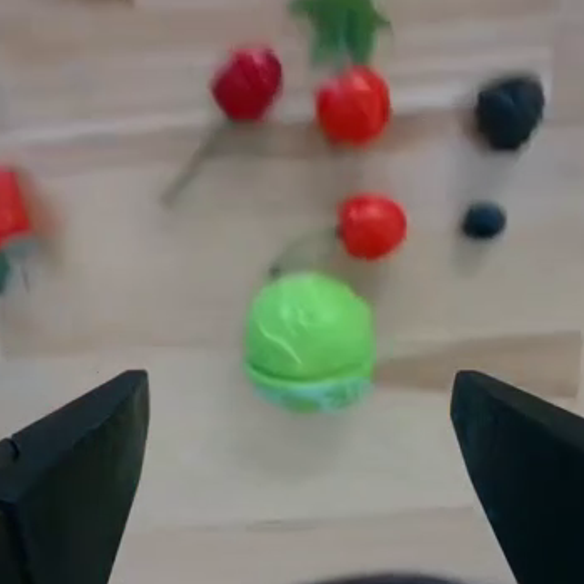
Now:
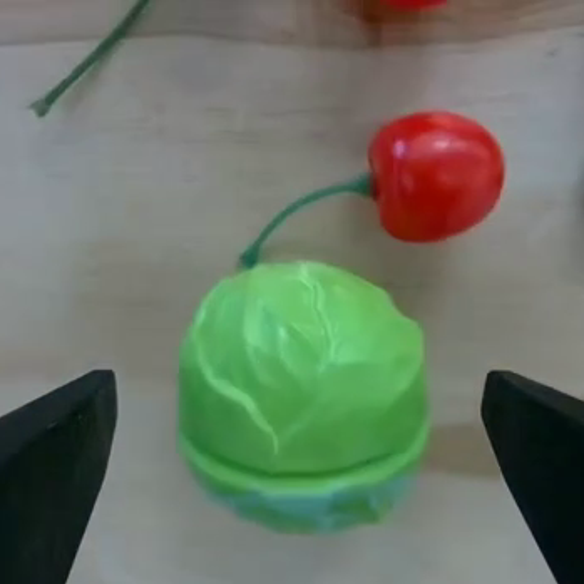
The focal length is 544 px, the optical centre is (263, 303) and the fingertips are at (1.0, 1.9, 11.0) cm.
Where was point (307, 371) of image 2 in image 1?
[312, 328]
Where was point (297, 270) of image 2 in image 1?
[302, 277]
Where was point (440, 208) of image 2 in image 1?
[375, 242]
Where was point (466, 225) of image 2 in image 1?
[389, 249]
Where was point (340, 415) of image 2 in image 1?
[328, 348]
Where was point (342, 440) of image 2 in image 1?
[329, 358]
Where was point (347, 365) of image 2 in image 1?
[330, 324]
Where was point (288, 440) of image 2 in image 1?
[304, 361]
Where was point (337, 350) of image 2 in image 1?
[325, 317]
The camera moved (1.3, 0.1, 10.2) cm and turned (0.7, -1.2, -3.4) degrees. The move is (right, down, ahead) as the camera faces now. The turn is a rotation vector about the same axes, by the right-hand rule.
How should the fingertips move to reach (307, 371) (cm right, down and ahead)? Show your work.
In image 1: (312, 328)
Lens distortion: small
Without the rotation = (312, 328) rotated by (-0.7, 1.2, 3.4) degrees = (322, 338)
Shift in y = 338 - 371 = -33 px
Pixels from centre = 338 - 303 = 35 px
Depth = (focal length × move down - pixels from centre × move ahead) / shift = (544 × 0.1 - 35 × 10.2) / (-33) = (54.4 - 357) / (-33) = -302.6 / (-33) = 9.2 cm
Right of the camera = (x - centre x) × depth / focal length = (307 - 263) × 9.2 / 544 = 0.7 cm
Down from the camera = (y - centre y) × depth / focal length = (371 - 303) × 9.2 / 544 = 1.1 cm
Offset = (right, down, depth) - fingertips = (0.7, 1.1, 9.2) - (1.0, 1.9, 11.0) = (-0.3, -0.8, -1.8) cm
Would the fingertips close on that exact spot? maybe
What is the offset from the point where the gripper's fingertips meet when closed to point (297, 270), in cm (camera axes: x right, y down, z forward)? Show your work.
In image 1: (302, 277)
Lens distortion: small, but the parallax is too slight for a reliable depth
Depth ≈ 9.9 cm
Right of the camera = (x - centre x) × depth / focal length = (297 - 263) × 9.9 / 544 = 0.6 cm
Down from the camera = (y - centre y) × depth / focal length = (270 - 303) × 9.9 / 544 = -0.6 cm
Offset = (right, down, depth) - fingertips = (0.6, -0.6, 9.9) - (1.0, 1.9, 11.0) = (-0.4, -2.5, -1.1) cm
Would the fingertips close on that exact spot? no
